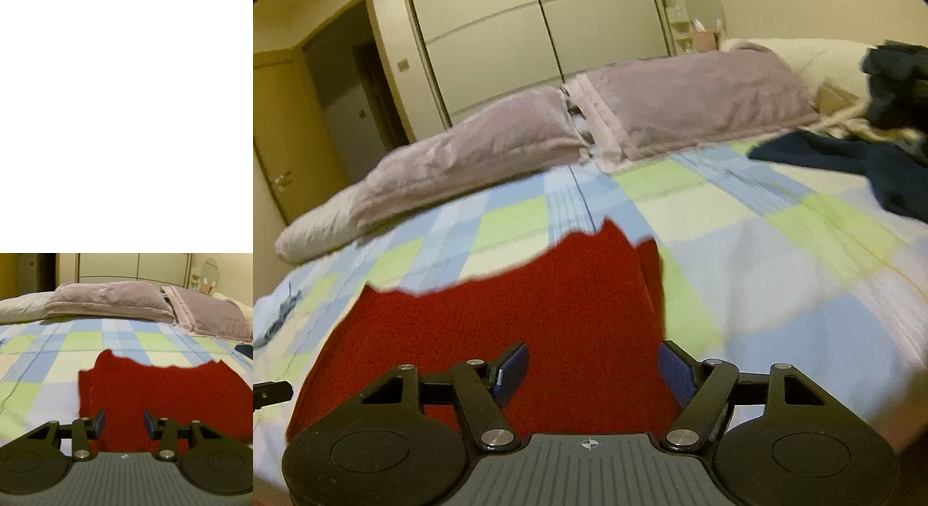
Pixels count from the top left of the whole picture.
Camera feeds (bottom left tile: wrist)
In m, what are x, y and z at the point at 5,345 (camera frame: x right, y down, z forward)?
(-0.506, -0.140, 0.441)

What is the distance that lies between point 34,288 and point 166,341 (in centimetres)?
325.7

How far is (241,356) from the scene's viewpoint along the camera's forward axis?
54.9 cm

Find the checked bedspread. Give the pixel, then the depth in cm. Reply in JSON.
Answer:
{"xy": [40, 370], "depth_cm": 34.0}

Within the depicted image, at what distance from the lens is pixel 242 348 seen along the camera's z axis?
0.61 m

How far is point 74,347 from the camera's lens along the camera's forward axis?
0.46 meters

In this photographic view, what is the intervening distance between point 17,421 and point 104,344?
371 millimetres

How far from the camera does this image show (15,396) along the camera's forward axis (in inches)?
9.89

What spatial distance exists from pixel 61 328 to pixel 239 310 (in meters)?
1.34

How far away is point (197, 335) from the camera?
2.198ft

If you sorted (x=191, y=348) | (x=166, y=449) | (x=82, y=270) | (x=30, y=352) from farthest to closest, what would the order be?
1. (x=82, y=270)
2. (x=191, y=348)
3. (x=30, y=352)
4. (x=166, y=449)

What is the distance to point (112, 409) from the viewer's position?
0.22 metres

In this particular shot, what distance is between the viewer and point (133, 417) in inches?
8.51

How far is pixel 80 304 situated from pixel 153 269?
1842mm

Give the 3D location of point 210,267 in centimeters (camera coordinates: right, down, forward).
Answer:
(115.2, -151.7, 128.7)

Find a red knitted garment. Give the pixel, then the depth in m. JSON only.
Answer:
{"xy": [166, 393], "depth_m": 0.264}

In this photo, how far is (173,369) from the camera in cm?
33.7

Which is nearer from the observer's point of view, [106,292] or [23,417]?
[23,417]

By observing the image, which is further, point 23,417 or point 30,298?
point 30,298
